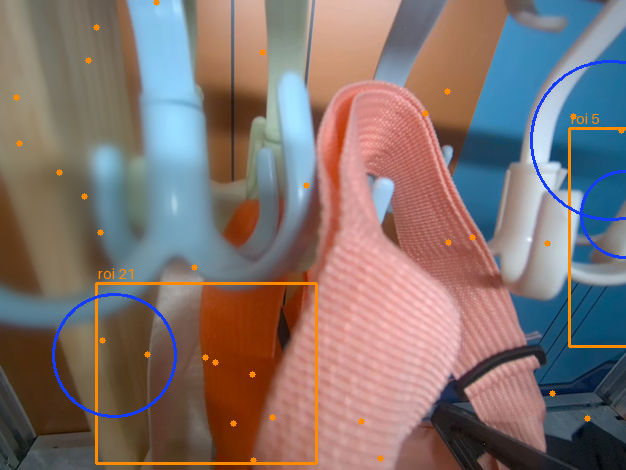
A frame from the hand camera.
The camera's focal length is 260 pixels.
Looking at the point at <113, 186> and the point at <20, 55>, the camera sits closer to the point at <20, 55>.
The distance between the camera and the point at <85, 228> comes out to 79 millimeters.
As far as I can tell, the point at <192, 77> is 59 millimeters from the camera.
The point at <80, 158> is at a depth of 74 millimeters.
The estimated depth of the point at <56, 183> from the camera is 70 millimeters.
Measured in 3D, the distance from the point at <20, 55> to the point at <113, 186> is 34 millimeters.
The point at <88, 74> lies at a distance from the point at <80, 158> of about 23 millimeters.
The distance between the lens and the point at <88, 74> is 74 millimeters.
